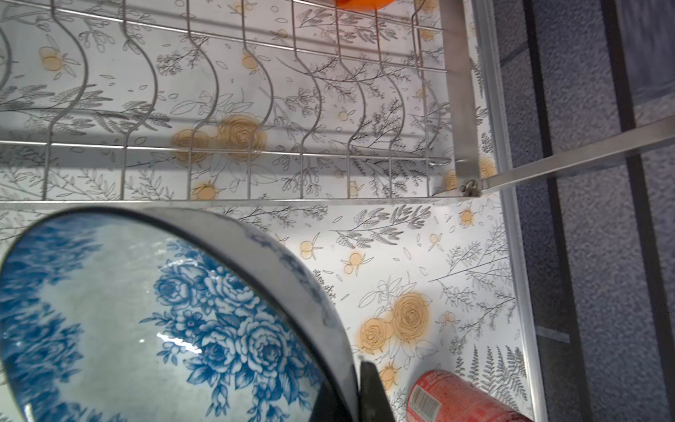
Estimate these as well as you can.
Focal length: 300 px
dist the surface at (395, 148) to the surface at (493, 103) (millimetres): 195
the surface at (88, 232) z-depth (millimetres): 95
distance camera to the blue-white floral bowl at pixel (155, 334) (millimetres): 118
